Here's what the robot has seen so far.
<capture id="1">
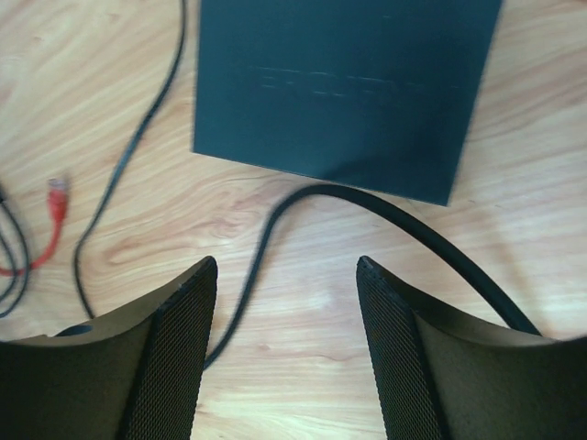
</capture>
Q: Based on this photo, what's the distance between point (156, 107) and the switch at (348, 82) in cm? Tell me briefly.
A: Just about 15.5 cm.
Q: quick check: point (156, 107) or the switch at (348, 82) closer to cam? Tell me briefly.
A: The switch at (348, 82).
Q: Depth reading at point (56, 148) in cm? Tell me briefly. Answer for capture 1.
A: 32.1 cm or so.
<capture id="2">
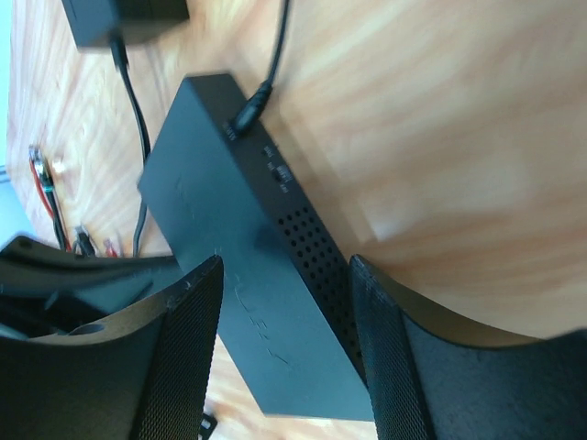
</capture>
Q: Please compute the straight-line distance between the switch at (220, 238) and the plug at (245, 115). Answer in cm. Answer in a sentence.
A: My estimate is 5.9 cm.
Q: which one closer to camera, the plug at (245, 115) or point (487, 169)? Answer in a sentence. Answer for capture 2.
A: The nearer one is point (487, 169).
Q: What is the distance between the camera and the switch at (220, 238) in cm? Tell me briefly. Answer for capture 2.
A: About 16.9 cm from the camera.
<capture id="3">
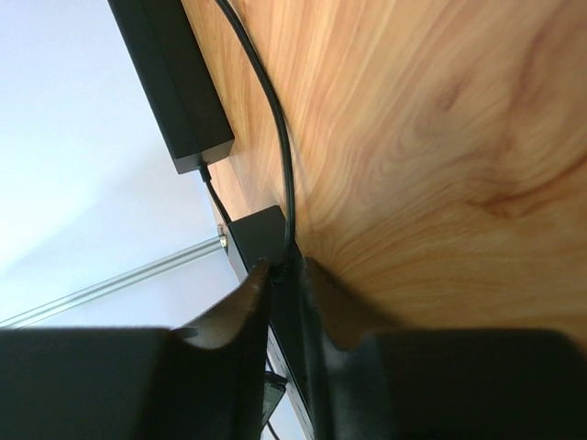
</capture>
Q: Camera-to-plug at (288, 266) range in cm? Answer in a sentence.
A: It's 14.8 cm away.
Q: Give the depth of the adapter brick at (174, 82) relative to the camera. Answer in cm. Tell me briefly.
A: Estimated at 19.3 cm.
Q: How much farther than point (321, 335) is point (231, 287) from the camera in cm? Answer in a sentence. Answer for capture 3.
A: It's 92.2 cm farther away.
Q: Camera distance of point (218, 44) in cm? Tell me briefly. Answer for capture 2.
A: Maybe 16.3 cm.
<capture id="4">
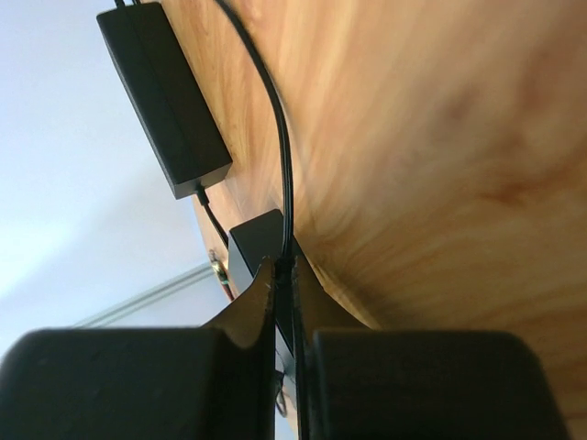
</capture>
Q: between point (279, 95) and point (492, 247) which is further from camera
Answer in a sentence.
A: Point (279, 95) is farther.
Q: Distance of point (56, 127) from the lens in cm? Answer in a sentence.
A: It's 36.5 cm away.
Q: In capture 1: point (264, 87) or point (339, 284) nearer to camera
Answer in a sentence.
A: Point (264, 87) is nearer.
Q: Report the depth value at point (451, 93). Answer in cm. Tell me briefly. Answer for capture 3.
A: 4.6 cm.
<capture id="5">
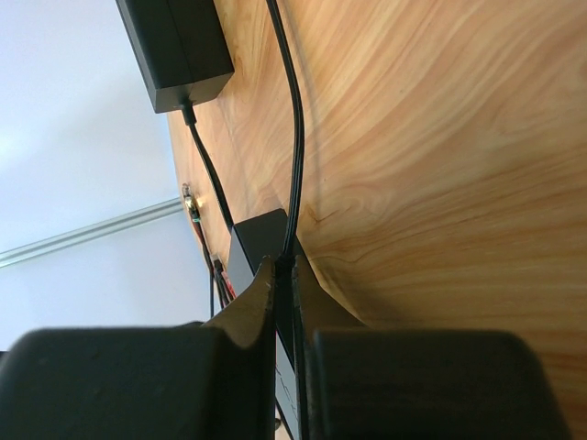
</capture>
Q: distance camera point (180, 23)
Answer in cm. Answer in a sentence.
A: Its depth is about 15.3 cm.
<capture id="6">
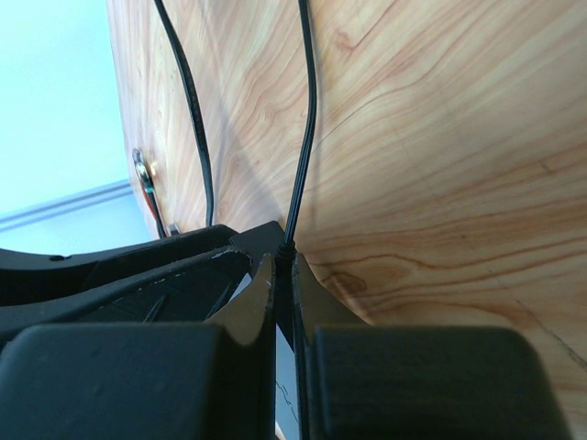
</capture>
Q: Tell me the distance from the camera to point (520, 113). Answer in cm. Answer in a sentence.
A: The depth is 6.3 cm.
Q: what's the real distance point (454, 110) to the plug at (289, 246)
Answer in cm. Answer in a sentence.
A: It comes to 7.9 cm.
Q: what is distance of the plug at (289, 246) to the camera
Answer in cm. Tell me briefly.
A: 13.7 cm from the camera.
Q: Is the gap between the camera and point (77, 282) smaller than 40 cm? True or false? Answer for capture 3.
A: false
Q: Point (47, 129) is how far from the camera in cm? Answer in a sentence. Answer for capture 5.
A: Its depth is about 46.3 cm.
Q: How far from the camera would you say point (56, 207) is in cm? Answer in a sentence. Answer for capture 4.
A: It's about 47.2 cm away.
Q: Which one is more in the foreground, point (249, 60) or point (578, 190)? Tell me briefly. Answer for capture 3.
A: point (578, 190)
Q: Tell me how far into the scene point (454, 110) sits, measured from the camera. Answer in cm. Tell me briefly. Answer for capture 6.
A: Roughly 7.4 cm.
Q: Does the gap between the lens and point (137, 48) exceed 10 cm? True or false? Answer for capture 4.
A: true
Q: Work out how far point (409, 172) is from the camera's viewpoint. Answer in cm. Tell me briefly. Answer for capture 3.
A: Depth: 6.1 cm.
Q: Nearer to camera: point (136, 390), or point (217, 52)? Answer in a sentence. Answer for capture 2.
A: It looks like point (136, 390) is nearer.
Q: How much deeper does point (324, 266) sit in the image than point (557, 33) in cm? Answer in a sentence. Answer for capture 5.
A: That's about 10.0 cm.
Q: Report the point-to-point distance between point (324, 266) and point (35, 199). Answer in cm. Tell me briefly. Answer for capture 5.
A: Roughly 68.5 cm.
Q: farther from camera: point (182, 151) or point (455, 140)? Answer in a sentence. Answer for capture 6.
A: Point (182, 151) is more distant.
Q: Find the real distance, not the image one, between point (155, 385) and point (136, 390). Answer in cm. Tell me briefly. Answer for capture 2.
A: Around 1.0 cm.
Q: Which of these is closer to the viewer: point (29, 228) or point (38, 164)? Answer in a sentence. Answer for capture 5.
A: It's point (38, 164).
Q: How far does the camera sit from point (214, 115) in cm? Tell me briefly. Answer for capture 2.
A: Depth: 14.5 cm.
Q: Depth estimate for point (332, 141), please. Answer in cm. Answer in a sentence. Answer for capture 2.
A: The camera is 13.7 cm from point (332, 141).
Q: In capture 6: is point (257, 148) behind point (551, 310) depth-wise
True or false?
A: true
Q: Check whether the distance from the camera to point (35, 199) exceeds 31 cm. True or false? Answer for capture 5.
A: true
